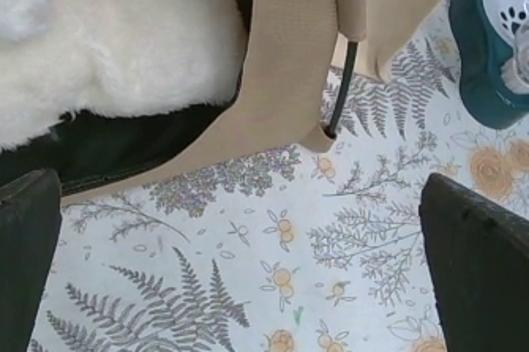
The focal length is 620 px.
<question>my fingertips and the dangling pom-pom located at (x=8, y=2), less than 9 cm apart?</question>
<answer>no</answer>
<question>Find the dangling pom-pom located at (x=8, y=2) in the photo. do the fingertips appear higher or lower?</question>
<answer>lower</answer>
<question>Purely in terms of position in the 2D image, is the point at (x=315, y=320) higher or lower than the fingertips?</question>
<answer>lower</answer>
